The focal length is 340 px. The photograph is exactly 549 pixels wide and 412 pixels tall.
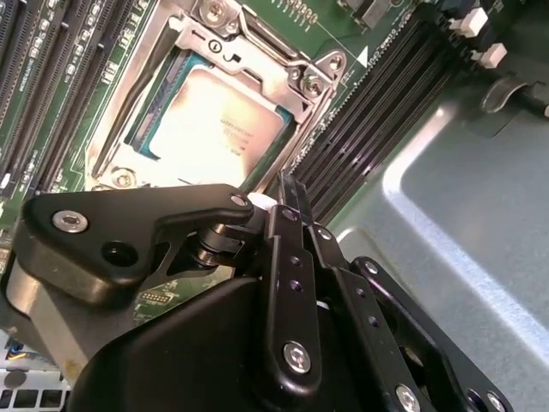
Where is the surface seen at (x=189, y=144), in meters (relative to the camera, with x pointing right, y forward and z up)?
(-0.033, 0.130, 0.024)

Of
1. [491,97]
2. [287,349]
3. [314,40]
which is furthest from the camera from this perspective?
[491,97]

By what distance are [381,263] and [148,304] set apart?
126mm

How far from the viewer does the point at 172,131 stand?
0.125 meters

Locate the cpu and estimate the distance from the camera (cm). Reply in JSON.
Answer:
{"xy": [214, 129], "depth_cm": 12.9}

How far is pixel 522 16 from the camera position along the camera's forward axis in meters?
0.149

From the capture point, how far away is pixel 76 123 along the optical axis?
119 millimetres

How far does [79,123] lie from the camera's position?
0.391 ft

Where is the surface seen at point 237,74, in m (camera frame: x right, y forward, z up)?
(-0.013, 0.120, 0.047)

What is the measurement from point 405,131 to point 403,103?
0.051ft

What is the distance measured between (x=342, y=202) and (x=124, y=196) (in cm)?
12.4

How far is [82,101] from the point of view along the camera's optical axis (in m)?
0.115

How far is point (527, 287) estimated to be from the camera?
12.1 centimetres

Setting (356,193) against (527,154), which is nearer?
(527,154)

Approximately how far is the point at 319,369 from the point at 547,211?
114 millimetres

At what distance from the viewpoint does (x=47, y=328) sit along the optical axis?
0.208 feet

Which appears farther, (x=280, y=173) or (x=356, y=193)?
(x=356, y=193)

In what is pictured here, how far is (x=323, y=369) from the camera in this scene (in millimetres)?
70
